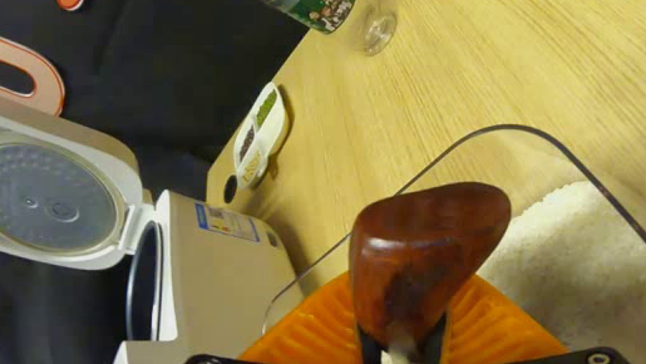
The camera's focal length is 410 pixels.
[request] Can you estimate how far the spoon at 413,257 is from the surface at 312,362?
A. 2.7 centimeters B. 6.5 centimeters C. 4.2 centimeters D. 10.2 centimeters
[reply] C.
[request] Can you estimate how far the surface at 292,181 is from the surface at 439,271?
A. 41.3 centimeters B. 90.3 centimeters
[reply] A.
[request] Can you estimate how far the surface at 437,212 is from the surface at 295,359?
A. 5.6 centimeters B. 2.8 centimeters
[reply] A.
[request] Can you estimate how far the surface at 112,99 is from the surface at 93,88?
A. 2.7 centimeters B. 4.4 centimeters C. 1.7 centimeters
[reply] B.
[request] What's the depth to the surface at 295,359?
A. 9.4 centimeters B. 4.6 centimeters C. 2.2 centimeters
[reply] A.
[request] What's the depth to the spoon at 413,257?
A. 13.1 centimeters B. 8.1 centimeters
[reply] B.
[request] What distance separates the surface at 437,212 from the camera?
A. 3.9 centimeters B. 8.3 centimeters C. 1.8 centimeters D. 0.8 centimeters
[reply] B.
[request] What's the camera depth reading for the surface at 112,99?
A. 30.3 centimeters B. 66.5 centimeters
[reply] B.
